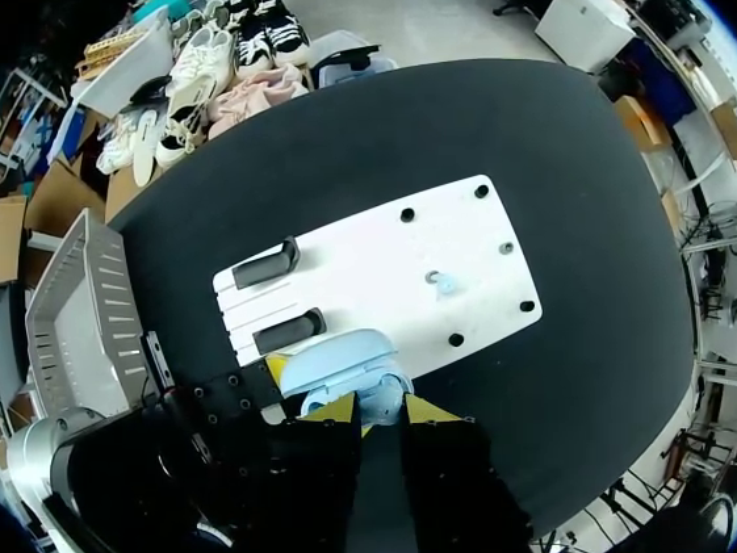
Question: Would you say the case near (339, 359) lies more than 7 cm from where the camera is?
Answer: yes

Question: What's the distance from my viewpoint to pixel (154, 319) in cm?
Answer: 25.5 cm

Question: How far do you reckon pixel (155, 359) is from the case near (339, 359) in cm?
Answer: 10.0 cm

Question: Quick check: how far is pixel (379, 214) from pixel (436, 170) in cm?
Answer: 8.1 cm

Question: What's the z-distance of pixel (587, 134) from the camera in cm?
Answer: 27.0 cm

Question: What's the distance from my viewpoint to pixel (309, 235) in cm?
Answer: 25.0 cm

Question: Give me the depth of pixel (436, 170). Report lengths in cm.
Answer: 26.4 cm

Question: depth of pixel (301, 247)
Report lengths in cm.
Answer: 24.9 cm

